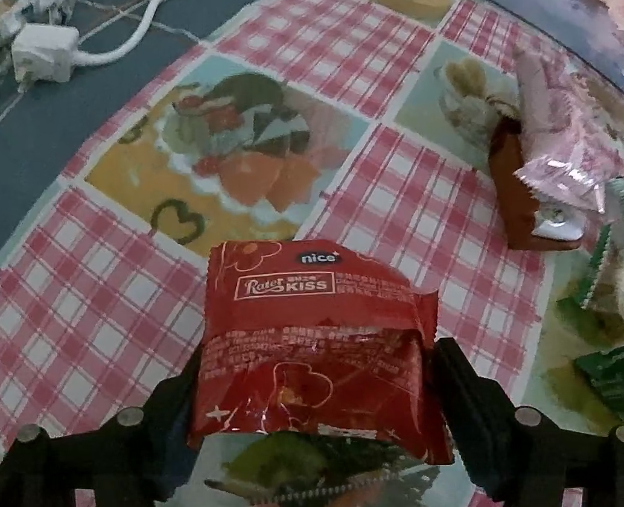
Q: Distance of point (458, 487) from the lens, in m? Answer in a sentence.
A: I'd estimate 0.129 metres.
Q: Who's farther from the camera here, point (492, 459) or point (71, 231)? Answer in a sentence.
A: Point (71, 231) is the farther one.
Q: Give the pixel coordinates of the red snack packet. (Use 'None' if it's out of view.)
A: (315, 347)
